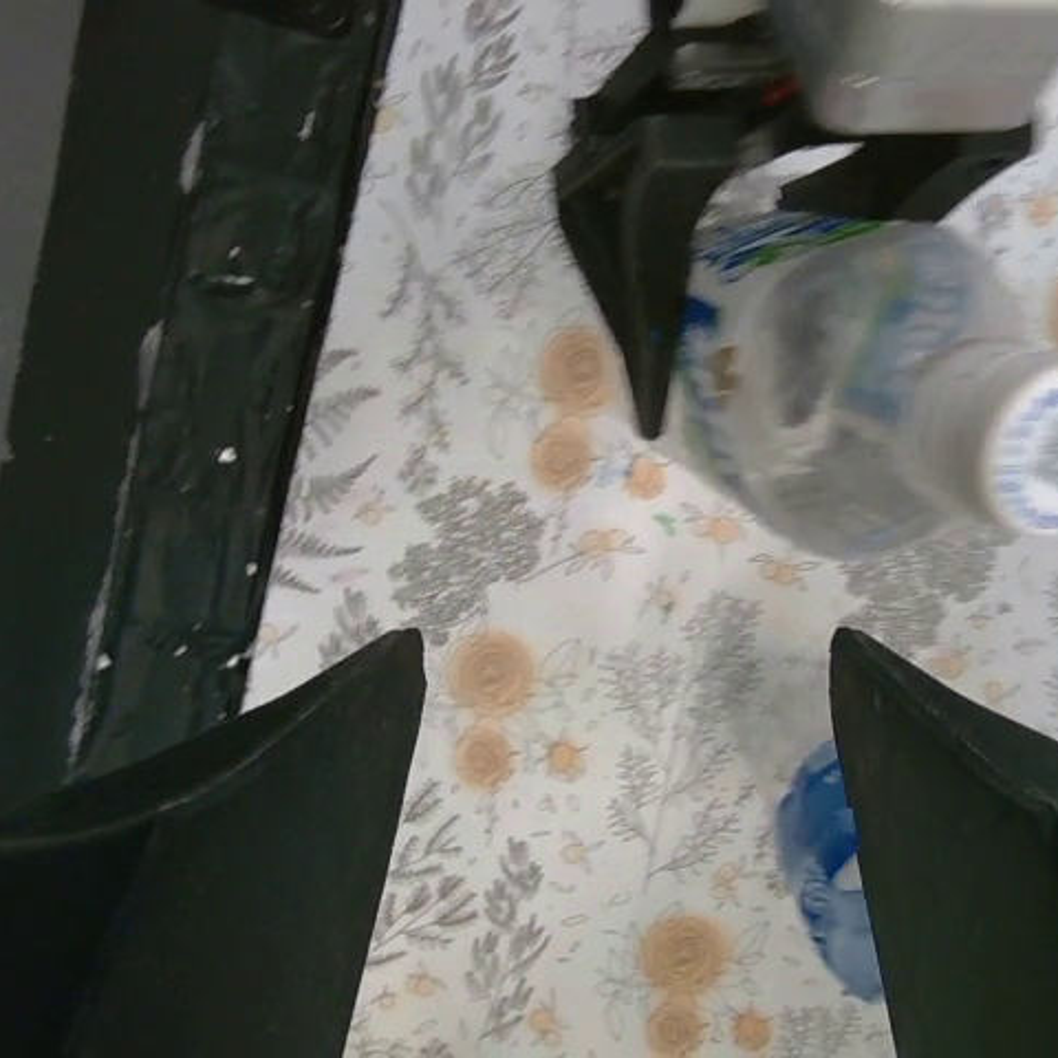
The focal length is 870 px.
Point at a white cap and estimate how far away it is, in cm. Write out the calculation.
Pixel: (1021, 439)
Edges: (1001, 526), (1044, 351)
Size in pixels = sqrt((1044 - 1001)^2 + (526 - 351)^2) = 180 px
Real size: about 2.8 cm
Distance from the camera = focal length * real size / size in pixels = 870 * 2.8 / 180 = 13.5 cm
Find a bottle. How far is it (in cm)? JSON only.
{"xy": [869, 397], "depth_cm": 16.1}
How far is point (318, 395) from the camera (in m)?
0.387
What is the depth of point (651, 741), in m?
0.416
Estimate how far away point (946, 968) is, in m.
0.094
